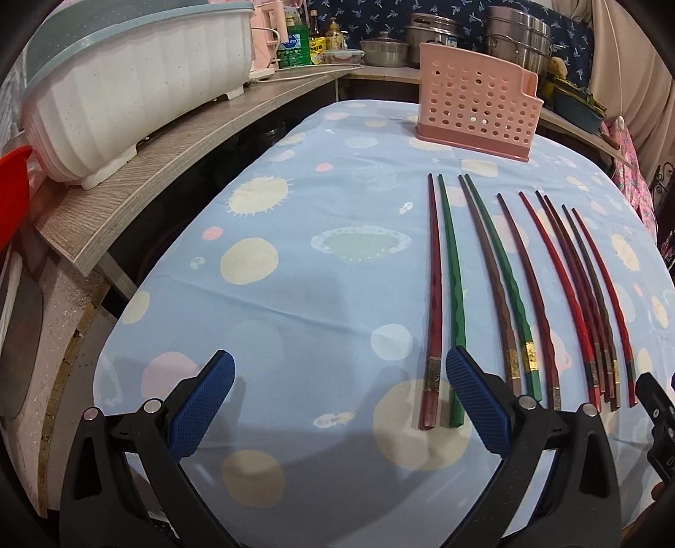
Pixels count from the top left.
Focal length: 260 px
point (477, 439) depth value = 10.2 cm.
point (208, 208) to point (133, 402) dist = 20.0 cm.
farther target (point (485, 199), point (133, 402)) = Point (485, 199).
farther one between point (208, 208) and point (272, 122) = Point (272, 122).
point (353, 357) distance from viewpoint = 14.0 cm.
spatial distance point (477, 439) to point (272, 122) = 68.0 cm.
